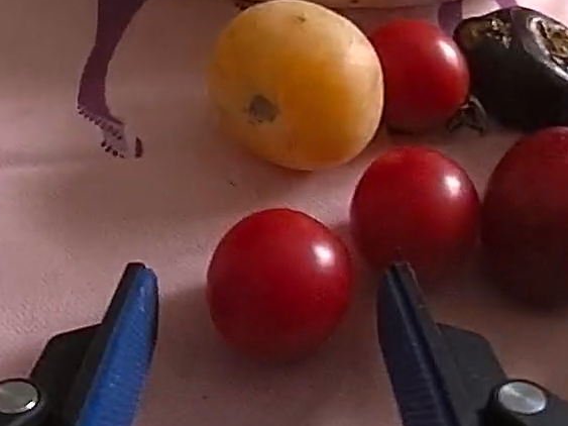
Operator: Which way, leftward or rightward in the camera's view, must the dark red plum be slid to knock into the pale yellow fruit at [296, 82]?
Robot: leftward
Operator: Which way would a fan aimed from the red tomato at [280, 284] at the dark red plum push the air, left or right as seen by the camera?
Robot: right
